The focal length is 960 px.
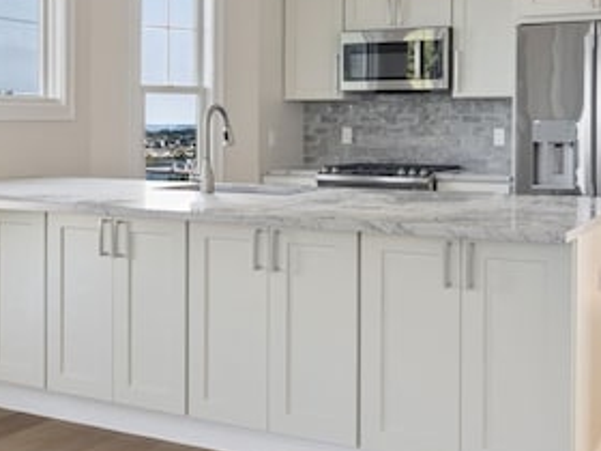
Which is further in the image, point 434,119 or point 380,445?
point 434,119

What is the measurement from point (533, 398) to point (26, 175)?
10.0ft

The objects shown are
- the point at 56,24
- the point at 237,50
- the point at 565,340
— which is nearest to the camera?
the point at 565,340

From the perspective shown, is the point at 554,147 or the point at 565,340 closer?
the point at 565,340

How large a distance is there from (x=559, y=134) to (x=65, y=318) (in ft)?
9.93

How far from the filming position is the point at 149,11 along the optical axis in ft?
18.6

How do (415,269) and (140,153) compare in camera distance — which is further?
(140,153)

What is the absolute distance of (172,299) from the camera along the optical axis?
3.42 meters

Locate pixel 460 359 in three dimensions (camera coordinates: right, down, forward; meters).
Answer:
(0.48, 0.40, 2.98)

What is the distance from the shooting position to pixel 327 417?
10.5 feet

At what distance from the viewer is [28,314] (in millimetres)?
3769

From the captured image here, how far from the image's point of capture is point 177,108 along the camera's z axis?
19.2 ft

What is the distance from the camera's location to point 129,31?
5.48 metres

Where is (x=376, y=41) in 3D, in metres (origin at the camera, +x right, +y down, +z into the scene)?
(0.49, -1.18, 6.12)

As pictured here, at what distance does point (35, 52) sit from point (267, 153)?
5.92 ft

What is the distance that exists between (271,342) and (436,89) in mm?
3169

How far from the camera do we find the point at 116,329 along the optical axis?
3.56m

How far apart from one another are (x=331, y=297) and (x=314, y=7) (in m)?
3.59

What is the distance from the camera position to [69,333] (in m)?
3.66

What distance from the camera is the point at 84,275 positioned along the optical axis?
3.61m

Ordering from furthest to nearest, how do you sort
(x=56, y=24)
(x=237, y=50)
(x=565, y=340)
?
(x=237, y=50)
(x=56, y=24)
(x=565, y=340)

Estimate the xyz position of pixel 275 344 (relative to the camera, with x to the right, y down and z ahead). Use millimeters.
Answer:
(-85, 397, 3256)

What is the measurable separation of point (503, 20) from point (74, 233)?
3.31 m
